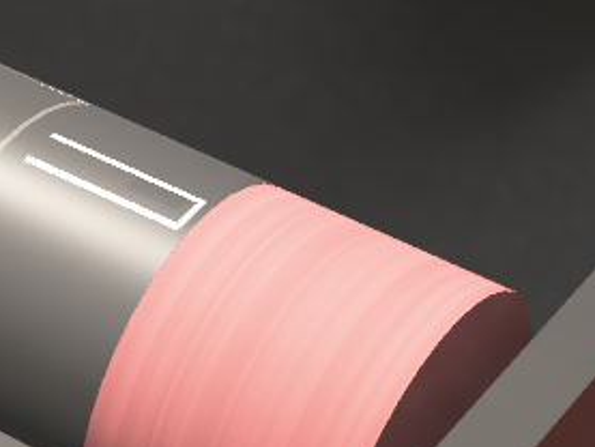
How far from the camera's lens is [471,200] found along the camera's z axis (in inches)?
20.31

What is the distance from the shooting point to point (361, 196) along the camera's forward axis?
0.514 metres

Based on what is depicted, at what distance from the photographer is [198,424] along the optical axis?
0.395 metres

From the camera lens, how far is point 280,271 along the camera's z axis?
401mm

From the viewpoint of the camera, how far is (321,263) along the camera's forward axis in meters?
0.403

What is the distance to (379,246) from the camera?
1.346ft
